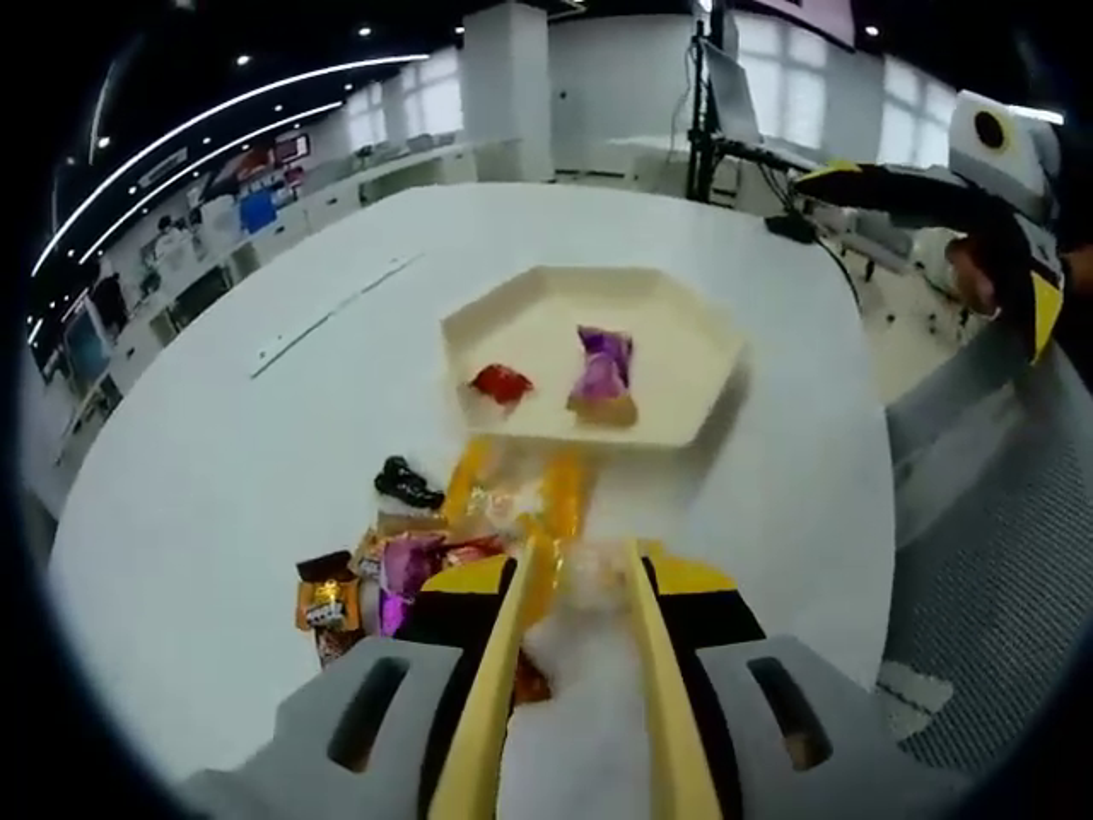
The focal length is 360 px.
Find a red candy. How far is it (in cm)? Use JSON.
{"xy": [506, 385], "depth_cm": 22.9}
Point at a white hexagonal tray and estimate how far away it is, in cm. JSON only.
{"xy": [521, 325], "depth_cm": 29.7}
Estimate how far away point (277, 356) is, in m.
0.31
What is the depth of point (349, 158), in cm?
263.7
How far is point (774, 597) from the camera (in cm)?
14.2
